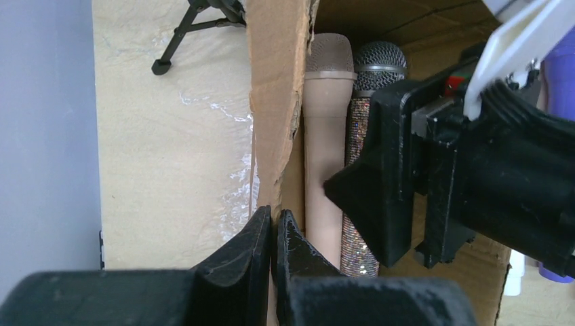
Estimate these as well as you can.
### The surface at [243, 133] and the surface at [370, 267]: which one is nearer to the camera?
The surface at [370, 267] sits closer.

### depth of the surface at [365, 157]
161 millimeters or so.

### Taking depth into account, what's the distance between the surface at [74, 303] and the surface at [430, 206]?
Close to 133 millimeters.

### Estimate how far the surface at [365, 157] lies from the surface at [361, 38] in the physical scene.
Just about 144 millimeters.

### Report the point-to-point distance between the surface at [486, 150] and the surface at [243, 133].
I'd say 240 millimeters.

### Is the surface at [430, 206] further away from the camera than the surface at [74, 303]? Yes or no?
Yes

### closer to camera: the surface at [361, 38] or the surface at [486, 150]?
The closer one is the surface at [486, 150].

